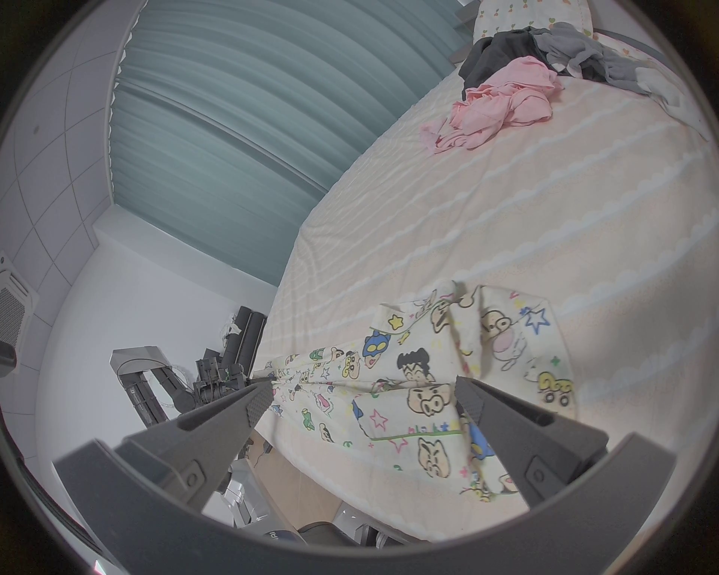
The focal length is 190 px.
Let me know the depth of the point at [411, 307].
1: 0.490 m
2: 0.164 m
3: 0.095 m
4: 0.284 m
4
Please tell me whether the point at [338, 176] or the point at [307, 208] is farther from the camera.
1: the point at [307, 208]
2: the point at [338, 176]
1
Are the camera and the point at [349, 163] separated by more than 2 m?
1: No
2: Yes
1
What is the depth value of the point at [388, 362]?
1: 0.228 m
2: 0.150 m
1
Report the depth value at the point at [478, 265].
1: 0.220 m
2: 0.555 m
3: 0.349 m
1
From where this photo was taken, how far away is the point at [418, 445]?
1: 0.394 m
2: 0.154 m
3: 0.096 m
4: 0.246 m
2
